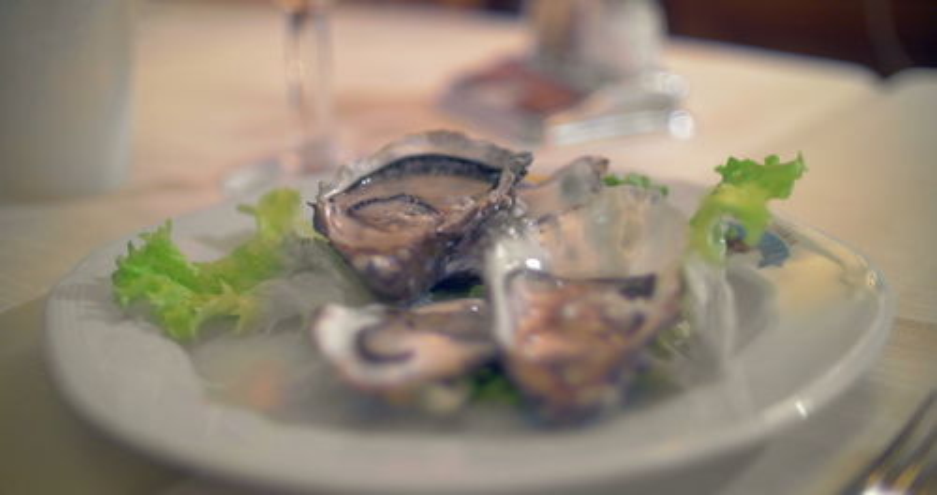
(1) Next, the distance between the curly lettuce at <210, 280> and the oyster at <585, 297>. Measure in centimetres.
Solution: 13.6 cm
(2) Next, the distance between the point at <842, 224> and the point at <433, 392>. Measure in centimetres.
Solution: 29.9 cm
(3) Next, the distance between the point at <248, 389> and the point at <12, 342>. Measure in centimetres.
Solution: 12.0 cm
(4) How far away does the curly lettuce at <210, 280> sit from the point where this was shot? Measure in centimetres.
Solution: 47.7 cm
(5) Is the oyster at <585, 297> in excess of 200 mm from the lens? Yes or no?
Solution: yes
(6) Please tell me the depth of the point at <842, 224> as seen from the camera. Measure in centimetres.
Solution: 61.9 cm
